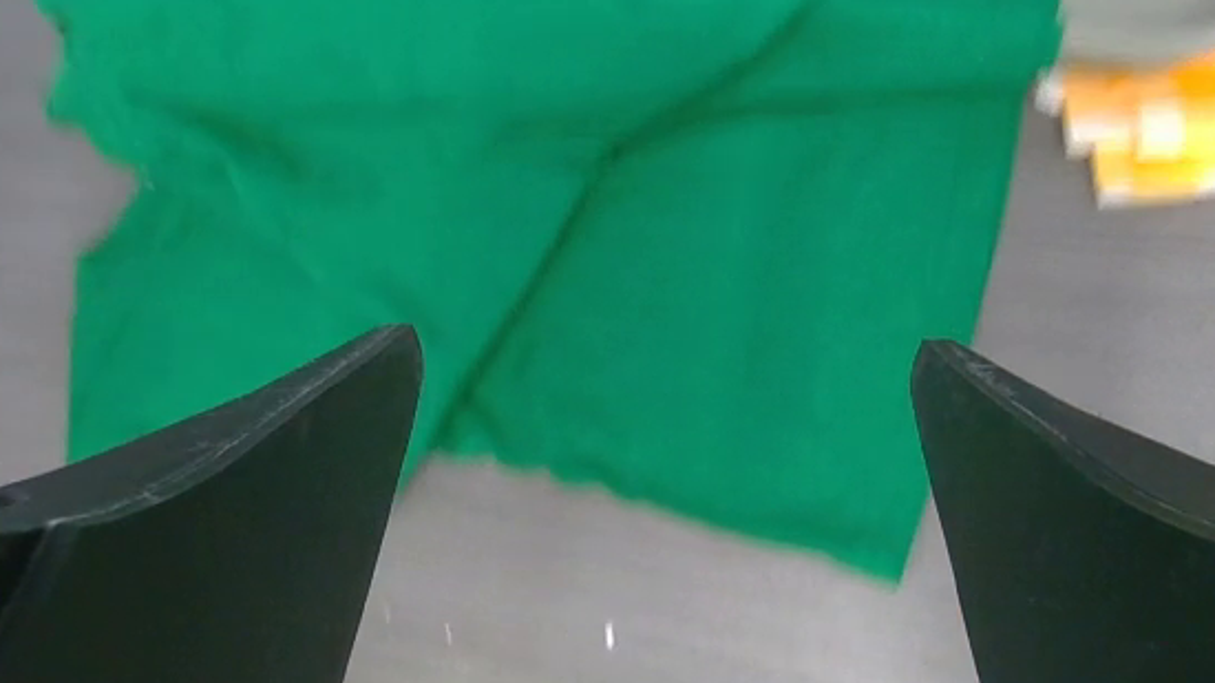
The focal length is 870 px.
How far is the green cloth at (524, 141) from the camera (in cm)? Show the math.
True size ≈ 45.4 cm
Endpoints: (54, 96), (1006, 189)
Apparent size = √((1006 - 54)² + (189 - 96)²) = 957 px
Depth = focal length · true size / apparent size = 870 · 45.4 / 957 = 41.3 cm
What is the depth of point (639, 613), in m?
0.381
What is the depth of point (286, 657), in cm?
10.1
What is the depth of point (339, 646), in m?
0.117
